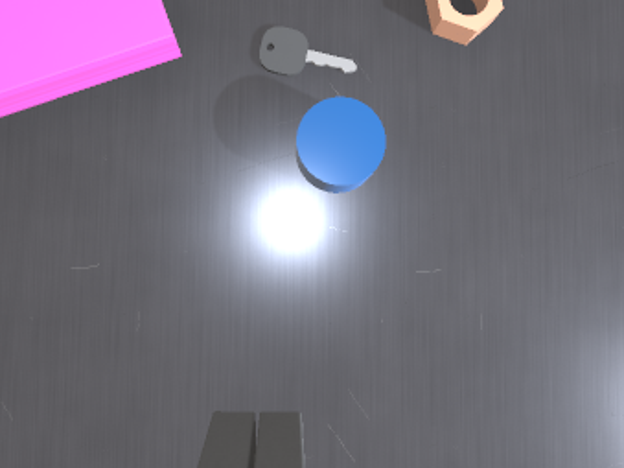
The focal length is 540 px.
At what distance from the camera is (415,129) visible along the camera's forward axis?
0.913 ft

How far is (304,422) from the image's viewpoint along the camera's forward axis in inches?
10.46

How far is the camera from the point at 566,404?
0.27 meters

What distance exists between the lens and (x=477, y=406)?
0.887ft

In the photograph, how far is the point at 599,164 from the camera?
28.2 cm

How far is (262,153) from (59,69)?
0.10 m

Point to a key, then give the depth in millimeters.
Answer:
(295, 54), 275 millimeters

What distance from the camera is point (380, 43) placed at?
0.921ft

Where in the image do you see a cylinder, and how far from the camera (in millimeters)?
[339, 144], 251 millimeters

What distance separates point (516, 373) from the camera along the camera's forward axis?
0.27 meters

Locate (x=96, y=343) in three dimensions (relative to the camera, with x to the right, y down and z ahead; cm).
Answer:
(-10.5, 5.4, 26.4)

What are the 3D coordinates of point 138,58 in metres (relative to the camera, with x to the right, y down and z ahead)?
(-0.083, -0.085, 0.260)

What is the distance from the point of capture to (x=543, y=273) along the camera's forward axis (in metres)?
0.28
